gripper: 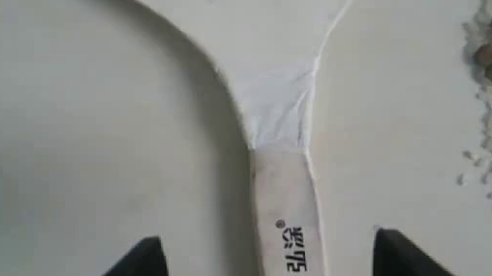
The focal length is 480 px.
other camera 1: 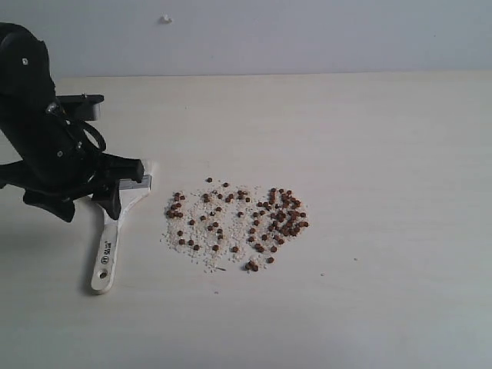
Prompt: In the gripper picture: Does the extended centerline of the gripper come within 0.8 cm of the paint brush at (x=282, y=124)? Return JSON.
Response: {"value": false}

